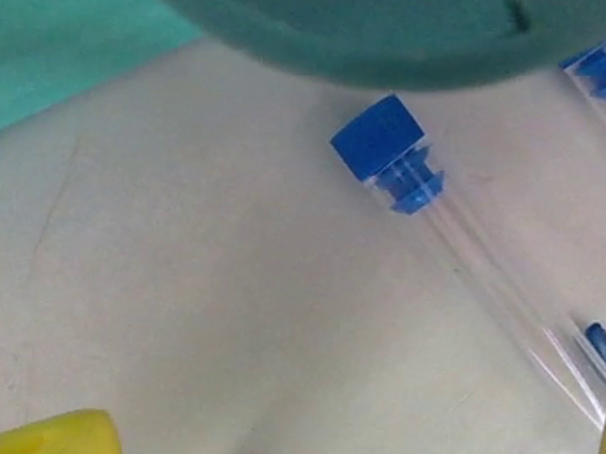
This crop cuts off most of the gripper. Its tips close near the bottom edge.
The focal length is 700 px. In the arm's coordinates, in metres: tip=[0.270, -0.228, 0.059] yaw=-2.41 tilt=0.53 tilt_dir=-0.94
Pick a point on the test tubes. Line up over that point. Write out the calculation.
Test tubes: pixel (488, 250)
Spot straight below the gripper: (346, 382)
Gap right in the picture ≈ 0.028 m
Gap up in the picture ≈ 0.026 m
Picture right, in the arm's axes = (cos(yaw), sin(yaw)) = (cos(-2.41), sin(-2.41)) = (-0.744, -0.668)
Picture up, in the arm's axes = (-sin(yaw), cos(yaw)) = (0.668, -0.744)
Move = gap right × picture right + gap up × picture up = 0.028 × (-0.744, -0.668) + 0.026 × (0.668, -0.744) = (-0.003, -0.038) m
Goal = tip + move = (0.270, -0.228) + (-0.003, -0.038) = (0.267, -0.266) m
Distance to move = √((-0.003)² + (-0.038)²) = 0.038 m
Lined up already (within 0.02 m)? 0.038 ≥ 0.02, so no
